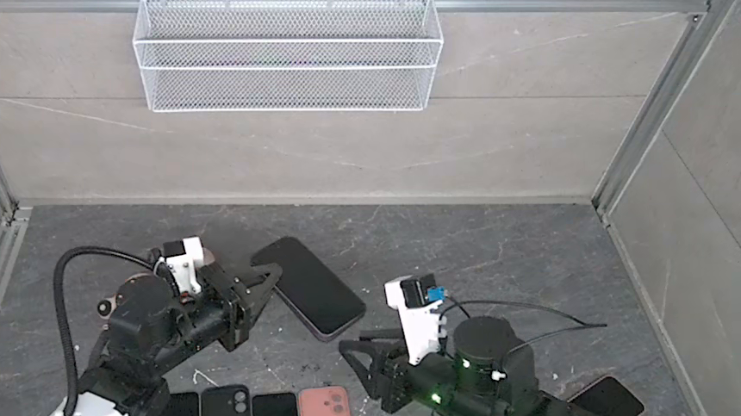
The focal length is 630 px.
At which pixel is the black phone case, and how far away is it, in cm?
(227, 412), 95.1 cm
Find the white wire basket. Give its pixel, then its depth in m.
(272, 65), 0.956 m
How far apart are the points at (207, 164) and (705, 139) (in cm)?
84.2
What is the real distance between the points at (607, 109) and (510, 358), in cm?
75.6
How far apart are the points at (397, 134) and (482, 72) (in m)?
0.177
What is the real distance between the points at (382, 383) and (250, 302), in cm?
17.2
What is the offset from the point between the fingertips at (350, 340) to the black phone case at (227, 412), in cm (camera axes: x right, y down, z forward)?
-16.5, 13.3, 18.7
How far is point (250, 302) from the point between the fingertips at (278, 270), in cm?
7.8
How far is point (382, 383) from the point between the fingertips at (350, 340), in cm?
10.5
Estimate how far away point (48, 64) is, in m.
1.036
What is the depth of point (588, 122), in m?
1.141
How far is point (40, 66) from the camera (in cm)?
104.1
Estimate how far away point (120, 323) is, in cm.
60.4
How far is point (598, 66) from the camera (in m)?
1.049
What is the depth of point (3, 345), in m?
1.027
